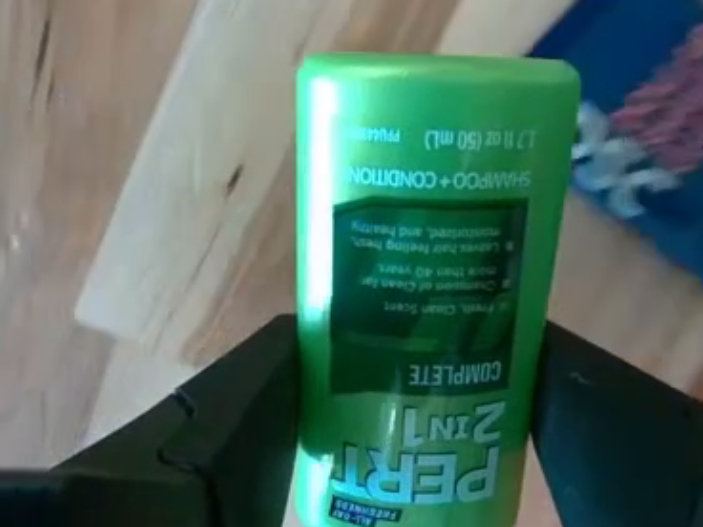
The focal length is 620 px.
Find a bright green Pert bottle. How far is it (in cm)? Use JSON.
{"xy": [436, 134], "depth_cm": 7.5}
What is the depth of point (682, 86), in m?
0.111
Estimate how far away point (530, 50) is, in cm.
11.6
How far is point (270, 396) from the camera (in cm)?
8.0
